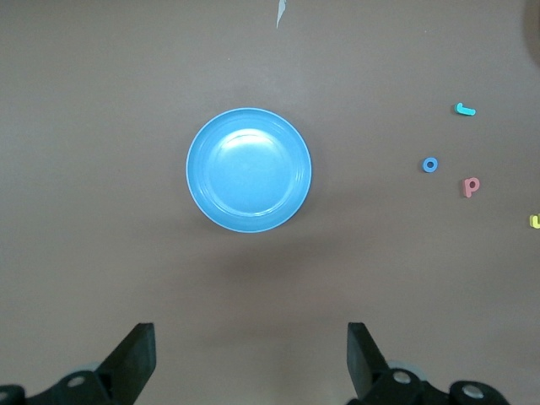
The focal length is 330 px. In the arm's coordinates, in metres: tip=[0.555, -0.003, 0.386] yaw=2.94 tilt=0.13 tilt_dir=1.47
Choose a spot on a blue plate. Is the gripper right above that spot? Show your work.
Blue plate: at (248, 164)
Spot straight below the gripper: (263, 192)
Offset right in the picture ≈ -0.023 m
Offset up in the picture ≈ 0.046 m
Picture right, in the arm's axes = (cos(yaw), sin(yaw)) = (cos(2.94), sin(2.94)) = (-0.980, 0.200)
Picture up, in the arm's axes = (-sin(yaw), cos(yaw)) = (-0.200, -0.980)
Move = offset right × picture right + offset up × picture up = -0.023 × (-0.980, 0.200) + 0.046 × (-0.200, -0.980) = (0.013, -0.050) m
Target = tip + move = (0.555, -0.003) + (0.013, -0.050) = (0.568, -0.053) m
Length of the move = √(0.013² + (-0.050)²) = 0.052 m
Lined up (within 0.02 m)? 0.052 ≥ 0.02, so no
